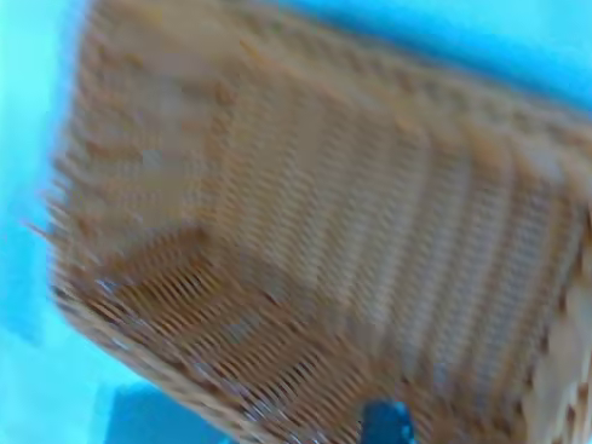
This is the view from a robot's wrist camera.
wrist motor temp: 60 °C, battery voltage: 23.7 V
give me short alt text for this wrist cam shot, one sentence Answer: A blurry close-up looking into an empty brown woven basket on a bright blue surface.
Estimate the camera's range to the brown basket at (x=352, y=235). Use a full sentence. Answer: Measured from the camera, the brown basket at (x=352, y=235) is 19.6 in away.
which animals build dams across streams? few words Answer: Beavers
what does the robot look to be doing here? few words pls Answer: Possibly reaching toward a basket
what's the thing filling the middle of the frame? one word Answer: Basket
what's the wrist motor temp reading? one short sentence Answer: The wrist motor temperature is 60 °C.
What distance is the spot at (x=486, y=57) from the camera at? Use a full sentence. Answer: Relative to the camera, the spot at (x=486, y=57) sits at a depth of 17.0 in.
